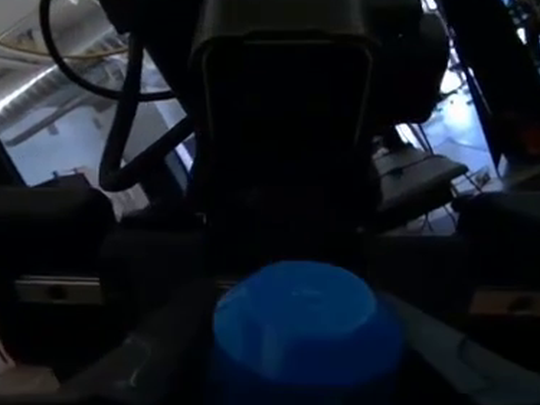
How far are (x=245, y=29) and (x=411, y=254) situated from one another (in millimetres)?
74

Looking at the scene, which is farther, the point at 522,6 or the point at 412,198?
the point at 522,6

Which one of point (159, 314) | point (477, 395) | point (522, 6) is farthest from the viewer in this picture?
point (522, 6)

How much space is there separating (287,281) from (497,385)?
3.5cm

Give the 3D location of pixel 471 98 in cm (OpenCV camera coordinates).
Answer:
(170.1, -87.5, 408.9)

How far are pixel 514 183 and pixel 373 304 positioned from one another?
3993 millimetres

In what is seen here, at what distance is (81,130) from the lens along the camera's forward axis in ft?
16.42

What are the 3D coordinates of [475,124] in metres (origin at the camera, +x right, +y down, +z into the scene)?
(1.743, -0.657, 4.098)

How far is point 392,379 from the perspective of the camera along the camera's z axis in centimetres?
7.2

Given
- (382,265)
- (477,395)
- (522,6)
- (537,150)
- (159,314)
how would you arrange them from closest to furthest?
(477,395) < (159,314) < (382,265) < (537,150) < (522,6)

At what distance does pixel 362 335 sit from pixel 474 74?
167.51 inches

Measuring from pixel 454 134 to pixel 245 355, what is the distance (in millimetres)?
4625

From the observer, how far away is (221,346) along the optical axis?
0.07 metres

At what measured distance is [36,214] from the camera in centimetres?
13.0

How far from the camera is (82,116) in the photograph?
5.04 metres

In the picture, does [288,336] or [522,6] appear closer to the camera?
[288,336]

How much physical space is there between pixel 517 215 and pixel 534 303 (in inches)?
1.14

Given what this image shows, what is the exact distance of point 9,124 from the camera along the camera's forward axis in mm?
4695

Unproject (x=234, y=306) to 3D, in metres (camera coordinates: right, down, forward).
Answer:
(-0.006, 0.017, 0.078)

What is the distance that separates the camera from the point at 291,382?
6.8 centimetres

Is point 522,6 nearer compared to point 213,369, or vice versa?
point 213,369

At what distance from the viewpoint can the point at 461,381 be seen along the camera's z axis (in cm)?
6.3

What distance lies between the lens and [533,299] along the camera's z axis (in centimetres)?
13.8
